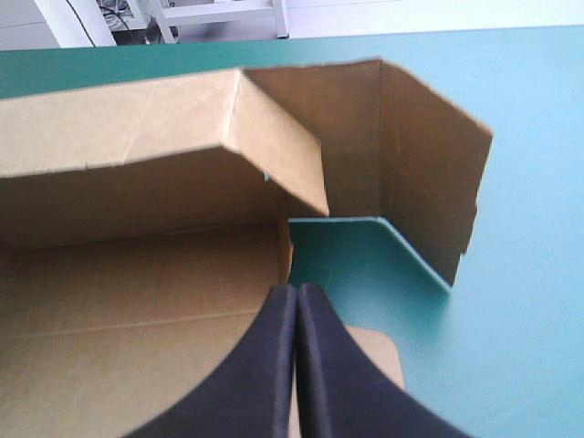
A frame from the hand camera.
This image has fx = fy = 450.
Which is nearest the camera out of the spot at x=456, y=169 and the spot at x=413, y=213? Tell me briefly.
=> Closer: the spot at x=456, y=169
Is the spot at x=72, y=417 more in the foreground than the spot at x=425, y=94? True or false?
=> False
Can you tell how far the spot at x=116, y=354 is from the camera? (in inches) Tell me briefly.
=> About 15.3 inches.
